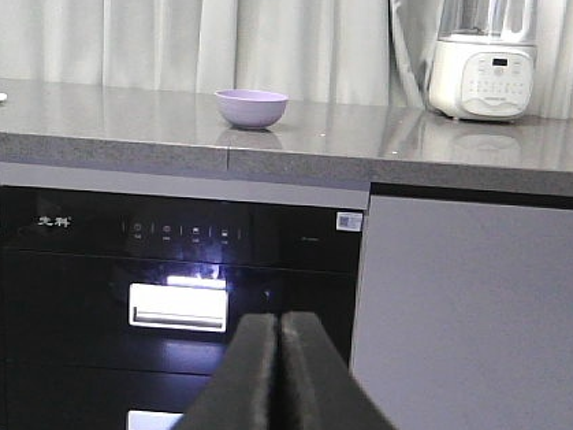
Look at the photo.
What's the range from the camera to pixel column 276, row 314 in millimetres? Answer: 1156
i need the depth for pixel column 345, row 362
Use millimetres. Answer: 1178
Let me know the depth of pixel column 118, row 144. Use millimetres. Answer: 1057
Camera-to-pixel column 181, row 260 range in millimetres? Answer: 1133
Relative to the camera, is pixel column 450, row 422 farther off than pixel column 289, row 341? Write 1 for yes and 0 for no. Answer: 1
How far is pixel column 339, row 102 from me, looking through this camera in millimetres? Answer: 1684
